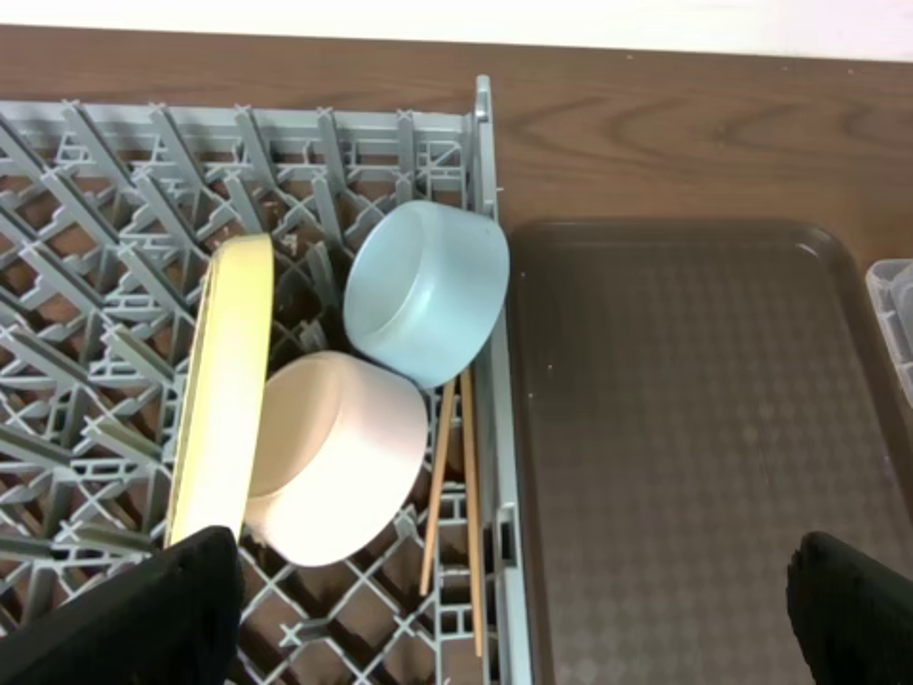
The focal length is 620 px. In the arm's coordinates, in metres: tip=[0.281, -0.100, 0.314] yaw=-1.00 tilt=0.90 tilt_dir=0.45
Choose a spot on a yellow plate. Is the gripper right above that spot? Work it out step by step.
Yellow plate: at (223, 391)
Going straight down, the gripper lands at: (441, 611)
Gap right in the picture: about -0.093 m
Gap up in the picture: about 0.072 m
Picture right, in the arm's axes = (cos(yaw), sin(yaw)) = (cos(-1.00), sin(-1.00)) = (0.540, -0.841)
Picture up, in the arm's axes = (-sin(yaw), cos(yaw)) = (0.841, 0.540)
Move = gap right * picture right + gap up * picture up = -0.093 * (0.540, -0.841) + 0.072 * (0.841, 0.540) = (0.010, 0.117) m
New position = tip + move = (0.281, -0.100) + (0.010, 0.117) = (0.291, 0.017) m
Distance to move = sqrt(0.010^2 + 0.117^2) = 0.117 m
Lined up (within 0.02 m)? 0.117 >= 0.02, so no
